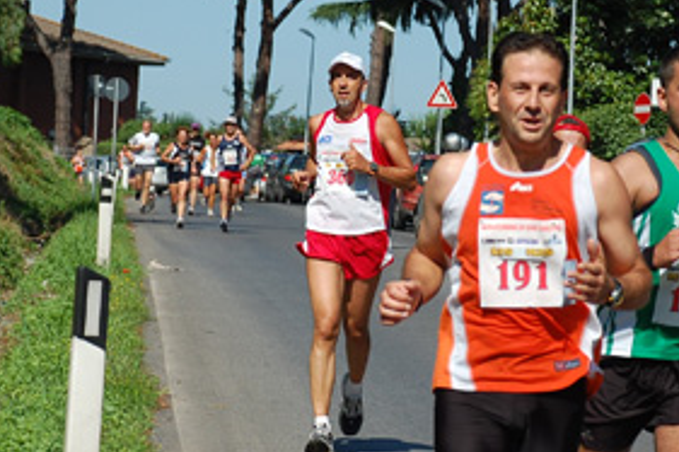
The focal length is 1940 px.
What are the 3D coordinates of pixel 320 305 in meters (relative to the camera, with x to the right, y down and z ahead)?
(-0.10, 0.41, 10.04)

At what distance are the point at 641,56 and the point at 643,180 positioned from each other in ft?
144

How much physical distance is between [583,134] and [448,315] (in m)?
2.08

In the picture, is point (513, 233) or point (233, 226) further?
point (233, 226)

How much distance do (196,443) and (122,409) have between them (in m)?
0.45

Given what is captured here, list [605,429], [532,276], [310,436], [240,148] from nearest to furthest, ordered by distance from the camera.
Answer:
[532,276]
[605,429]
[310,436]
[240,148]

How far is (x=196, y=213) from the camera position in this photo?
133 feet

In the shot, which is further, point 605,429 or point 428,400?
point 428,400

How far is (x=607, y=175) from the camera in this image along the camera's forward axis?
5249 millimetres

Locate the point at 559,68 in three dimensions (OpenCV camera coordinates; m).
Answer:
(0.60, -0.43, 5.29)

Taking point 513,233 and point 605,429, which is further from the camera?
point 605,429

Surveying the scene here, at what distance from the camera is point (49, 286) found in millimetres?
17318

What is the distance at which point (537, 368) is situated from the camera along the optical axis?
514 cm

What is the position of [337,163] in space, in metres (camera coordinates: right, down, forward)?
(-0.01, -0.33, 10.15)

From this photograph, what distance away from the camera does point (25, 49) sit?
80393mm

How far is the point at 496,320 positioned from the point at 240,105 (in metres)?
71.1

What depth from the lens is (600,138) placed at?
1739 inches

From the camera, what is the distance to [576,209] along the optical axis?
5.18 m

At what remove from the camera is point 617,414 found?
20.0 feet

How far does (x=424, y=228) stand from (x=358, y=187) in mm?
4801

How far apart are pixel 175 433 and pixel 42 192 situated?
2441cm

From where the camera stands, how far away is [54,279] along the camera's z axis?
17584 mm

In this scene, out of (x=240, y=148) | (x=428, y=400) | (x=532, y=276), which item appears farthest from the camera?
(x=240, y=148)
